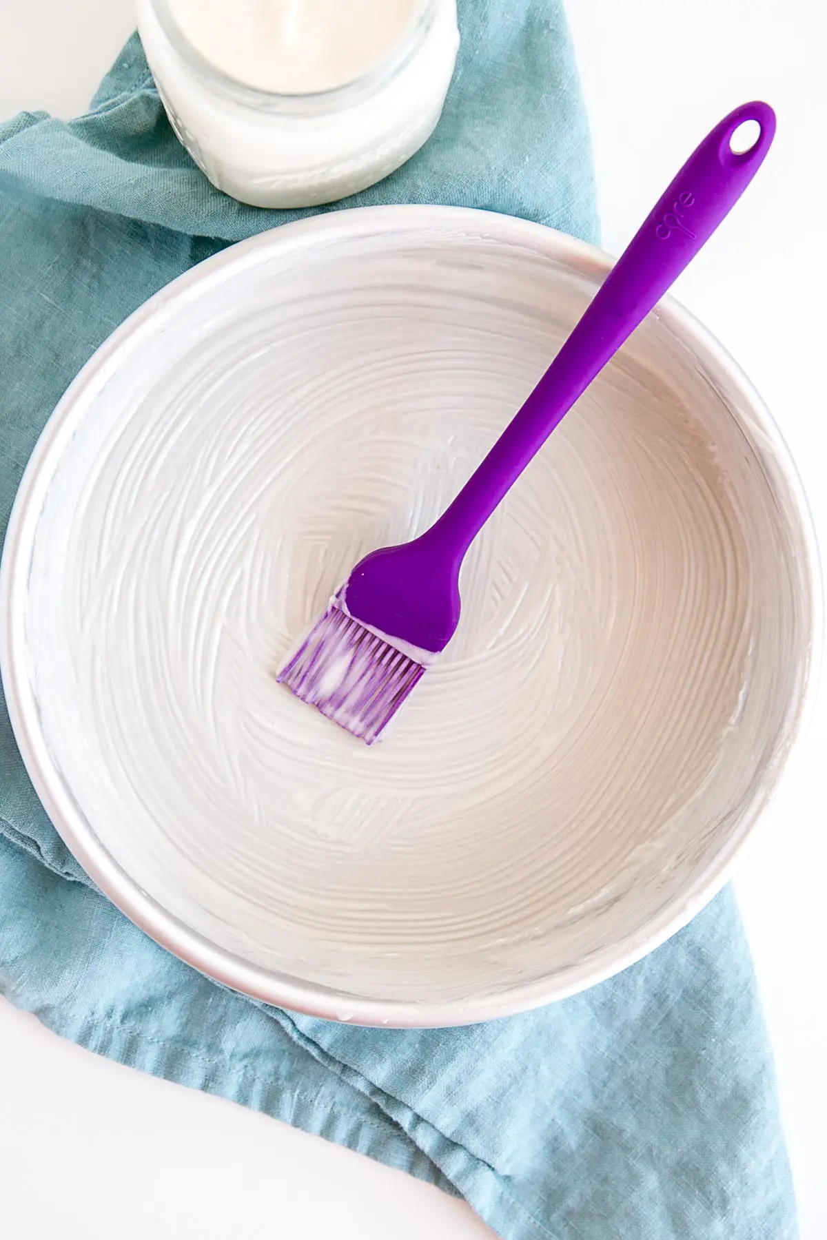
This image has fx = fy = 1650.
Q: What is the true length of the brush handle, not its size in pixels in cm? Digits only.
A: 14.3
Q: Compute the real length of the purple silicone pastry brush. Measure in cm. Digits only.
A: 22.3
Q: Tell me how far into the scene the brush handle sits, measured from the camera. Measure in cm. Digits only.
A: 43.3
